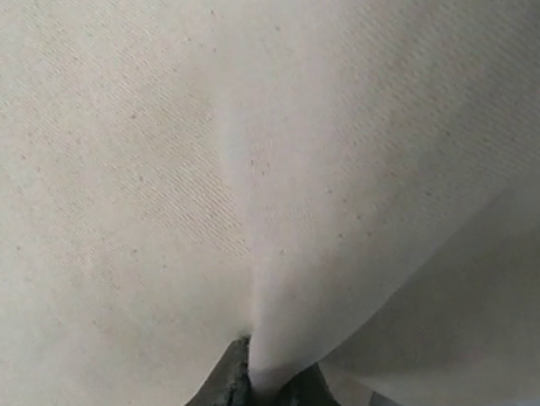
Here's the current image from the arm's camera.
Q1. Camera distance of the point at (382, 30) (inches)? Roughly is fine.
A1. 4 in

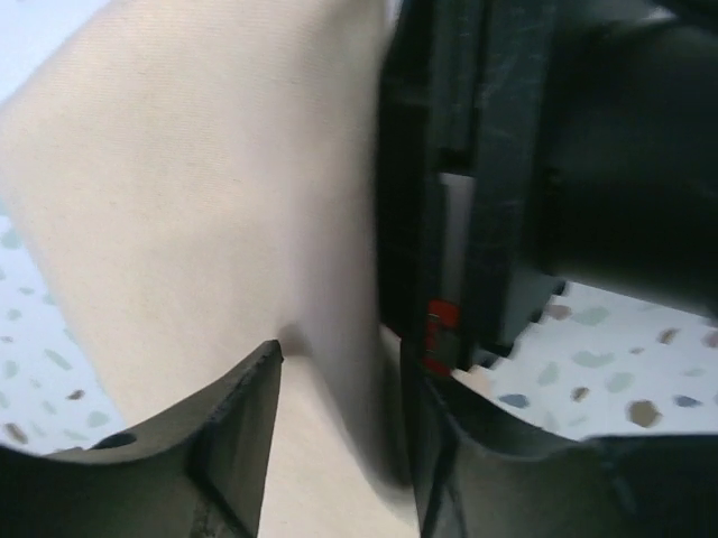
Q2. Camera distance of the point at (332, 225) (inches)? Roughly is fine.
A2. 5 in

